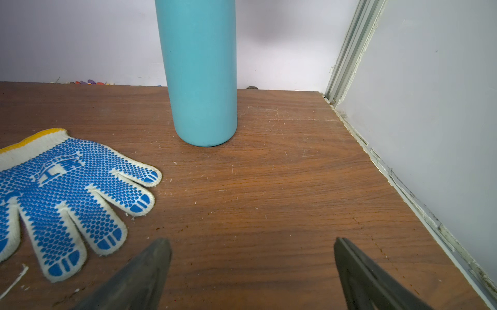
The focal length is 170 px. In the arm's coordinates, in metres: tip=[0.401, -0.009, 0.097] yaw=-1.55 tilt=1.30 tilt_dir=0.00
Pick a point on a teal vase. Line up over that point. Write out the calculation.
Teal vase: at (201, 80)
Where the gripper would land: (241, 290)
Gap right in the image ≈ -0.059 m
Gap up in the image ≈ 0.167 m
Image right, in the arm's axes = (cos(yaw), sin(yaw)) = (cos(-1.55), sin(-1.55)) = (0.021, -1.000)
Image up, in the arm's axes = (-sin(yaw), cos(yaw)) = (1.000, 0.021)
Move = gap right · image right + gap up · image up = -0.059 · (0.021, -1.000) + 0.167 · (1.000, 0.021) = (0.166, 0.063) m
Target = tip + move = (0.401, -0.009) + (0.166, 0.063) = (0.567, 0.054) m
Distance to move = √(0.166² + 0.063²) = 0.178 m
Lined up to begin with (within 0.02 m)? 0.178 ≥ 0.02, so no
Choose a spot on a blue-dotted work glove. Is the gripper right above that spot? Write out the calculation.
Blue-dotted work glove: at (62, 193)
Where the gripper would land: (241, 290)
Gap right in the image ≈ -0.197 m
Gap up in the image ≈ 0.072 m
Image right, in the arm's axes = (cos(yaw), sin(yaw)) = (cos(-1.55), sin(-1.55)) = (0.021, -1.000)
Image up, in the arm's axes = (-sin(yaw), cos(yaw)) = (1.000, 0.021)
Move = gap right · image right + gap up · image up = -0.197 · (0.021, -1.000) + 0.072 · (1.000, 0.021) = (0.068, 0.199) m
Target = tip + move = (0.401, -0.009) + (0.068, 0.199) = (0.469, 0.190) m
Distance to move = √(0.068² + 0.199²) = 0.210 m
Lined up (within 0.02 m)? 0.210 ≥ 0.02, so no
